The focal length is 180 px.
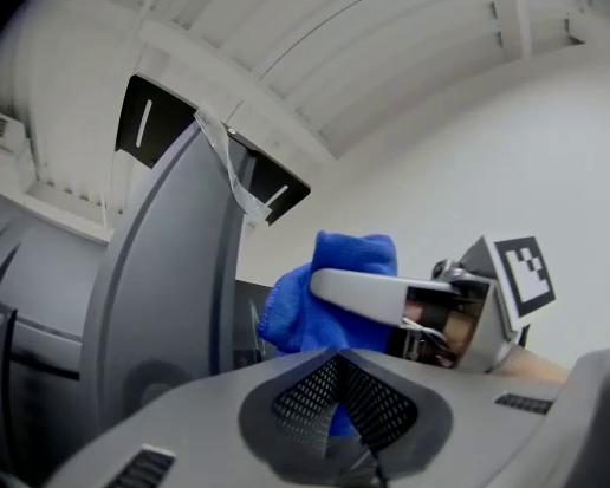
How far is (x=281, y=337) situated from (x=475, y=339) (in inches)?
4.89

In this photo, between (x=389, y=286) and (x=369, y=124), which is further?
(x=369, y=124)

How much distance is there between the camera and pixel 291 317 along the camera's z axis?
11.2cm

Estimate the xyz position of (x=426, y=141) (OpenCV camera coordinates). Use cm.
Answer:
(59.6, -54.6, 73.4)

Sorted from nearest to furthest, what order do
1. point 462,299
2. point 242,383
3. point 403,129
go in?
point 242,383, point 462,299, point 403,129

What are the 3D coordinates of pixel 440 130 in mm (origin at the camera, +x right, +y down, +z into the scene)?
(671, -613, 696)

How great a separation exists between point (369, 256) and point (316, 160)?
49.33 inches

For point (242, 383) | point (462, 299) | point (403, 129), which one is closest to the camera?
point (242, 383)

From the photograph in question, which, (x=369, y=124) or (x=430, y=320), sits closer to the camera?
(x=430, y=320)

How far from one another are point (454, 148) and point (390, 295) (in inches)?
37.38

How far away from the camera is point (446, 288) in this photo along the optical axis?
8.8 cm

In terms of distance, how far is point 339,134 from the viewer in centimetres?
115.7

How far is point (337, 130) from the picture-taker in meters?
1.14

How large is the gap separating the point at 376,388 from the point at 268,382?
4.9 cm

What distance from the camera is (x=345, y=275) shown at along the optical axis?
0.11m

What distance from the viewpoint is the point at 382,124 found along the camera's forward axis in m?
0.98

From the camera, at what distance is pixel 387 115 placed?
0.99 m

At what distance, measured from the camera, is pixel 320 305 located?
0.397 feet

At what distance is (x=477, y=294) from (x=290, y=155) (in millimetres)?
1404

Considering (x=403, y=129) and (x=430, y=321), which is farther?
(x=403, y=129)

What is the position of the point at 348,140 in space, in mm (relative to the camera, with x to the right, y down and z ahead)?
(281, -728, 1138)

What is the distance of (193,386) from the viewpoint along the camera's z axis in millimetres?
56

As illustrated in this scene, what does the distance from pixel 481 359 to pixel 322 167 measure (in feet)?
4.37
